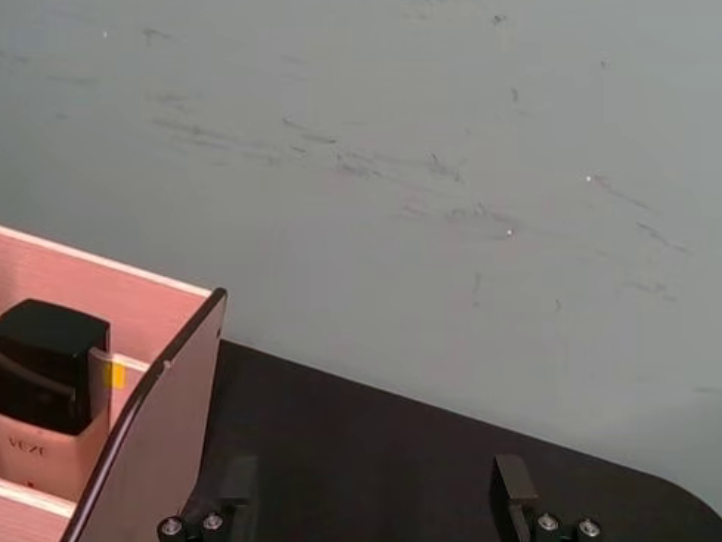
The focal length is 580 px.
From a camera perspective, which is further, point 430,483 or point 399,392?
point 399,392

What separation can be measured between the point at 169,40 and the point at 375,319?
10.28 inches

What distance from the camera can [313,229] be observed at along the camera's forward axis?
0.456 metres

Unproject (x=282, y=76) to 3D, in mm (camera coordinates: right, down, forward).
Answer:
(-54, -135, 406)

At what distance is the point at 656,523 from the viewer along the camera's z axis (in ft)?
1.485

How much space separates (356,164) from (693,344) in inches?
12.02

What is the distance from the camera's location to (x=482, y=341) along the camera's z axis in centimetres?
48.2

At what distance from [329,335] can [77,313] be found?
28.7 centimetres

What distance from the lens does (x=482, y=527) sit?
0.383m

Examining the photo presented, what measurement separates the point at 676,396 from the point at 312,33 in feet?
1.357

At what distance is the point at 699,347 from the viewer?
0.468 m

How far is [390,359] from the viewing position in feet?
1.645

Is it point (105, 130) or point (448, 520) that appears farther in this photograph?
point (105, 130)

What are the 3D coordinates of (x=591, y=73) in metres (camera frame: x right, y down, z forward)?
(0.149, -0.128, 0.381)

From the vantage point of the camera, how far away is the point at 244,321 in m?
0.503

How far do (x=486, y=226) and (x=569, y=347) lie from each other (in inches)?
5.08

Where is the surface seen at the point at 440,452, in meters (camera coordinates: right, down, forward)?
(0.060, 0.137, 0.434)

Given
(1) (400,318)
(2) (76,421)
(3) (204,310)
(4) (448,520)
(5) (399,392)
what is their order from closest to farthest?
(2) (76,421) < (3) (204,310) < (4) (448,520) < (1) (400,318) < (5) (399,392)

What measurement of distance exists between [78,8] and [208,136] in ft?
0.400

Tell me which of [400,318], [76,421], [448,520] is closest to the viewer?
[76,421]

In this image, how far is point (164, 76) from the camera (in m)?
0.417

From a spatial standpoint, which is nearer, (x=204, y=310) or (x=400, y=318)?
(x=204, y=310)

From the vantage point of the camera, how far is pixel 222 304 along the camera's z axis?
0.941 ft
